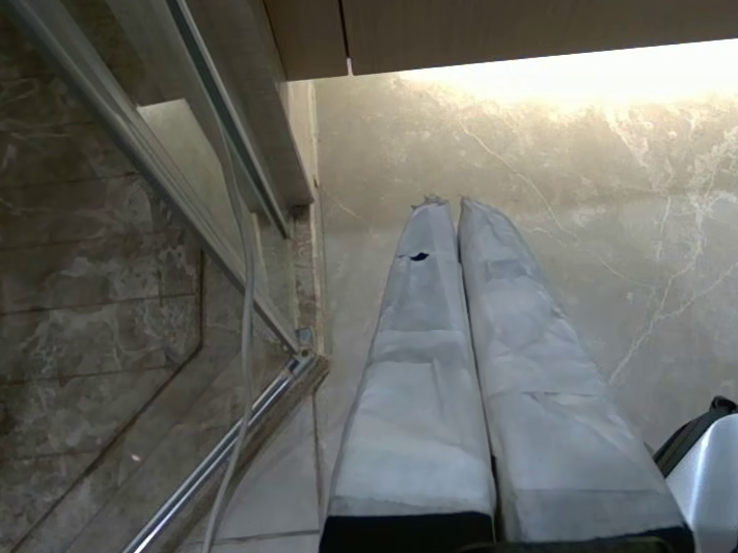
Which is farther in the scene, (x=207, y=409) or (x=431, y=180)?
(x=431, y=180)

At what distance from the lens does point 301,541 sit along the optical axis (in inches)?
27.18

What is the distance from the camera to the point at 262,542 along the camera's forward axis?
69.2 centimetres

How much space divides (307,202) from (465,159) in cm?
20.6

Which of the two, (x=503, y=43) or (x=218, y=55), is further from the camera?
(x=503, y=43)

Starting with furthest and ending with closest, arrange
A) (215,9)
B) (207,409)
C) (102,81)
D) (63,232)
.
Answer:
(63,232)
(207,409)
(215,9)
(102,81)

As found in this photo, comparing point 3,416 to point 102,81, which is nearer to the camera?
point 102,81

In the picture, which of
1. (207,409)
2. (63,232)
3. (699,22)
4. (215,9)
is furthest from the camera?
(63,232)

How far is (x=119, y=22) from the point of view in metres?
0.298

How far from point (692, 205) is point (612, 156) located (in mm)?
111

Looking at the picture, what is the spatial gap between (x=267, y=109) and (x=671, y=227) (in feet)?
1.624

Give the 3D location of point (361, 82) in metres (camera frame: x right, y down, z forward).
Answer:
(-0.010, -0.251, 0.868)

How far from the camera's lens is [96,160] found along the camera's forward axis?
0.823 meters

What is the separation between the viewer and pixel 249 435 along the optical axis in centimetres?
69.6

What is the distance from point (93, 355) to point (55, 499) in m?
0.147

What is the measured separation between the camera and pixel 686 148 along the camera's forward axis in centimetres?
81.1

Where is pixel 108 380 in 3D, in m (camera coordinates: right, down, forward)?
(-0.275, 0.110, 0.724)

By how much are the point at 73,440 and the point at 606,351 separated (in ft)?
1.878

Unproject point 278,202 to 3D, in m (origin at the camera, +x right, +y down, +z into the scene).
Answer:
(-0.094, -0.075, 0.699)

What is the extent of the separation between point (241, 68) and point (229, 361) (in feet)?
1.072

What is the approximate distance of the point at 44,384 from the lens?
0.724m

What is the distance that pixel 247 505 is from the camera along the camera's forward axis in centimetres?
70.2

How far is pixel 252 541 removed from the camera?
69.2 cm
